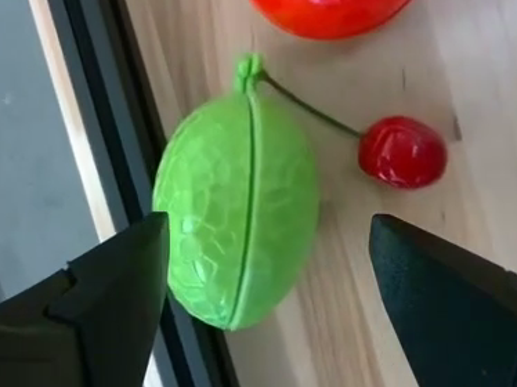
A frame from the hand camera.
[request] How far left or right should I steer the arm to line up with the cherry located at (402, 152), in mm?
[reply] Right by 38mm
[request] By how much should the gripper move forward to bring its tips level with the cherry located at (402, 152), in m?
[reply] 0.022m
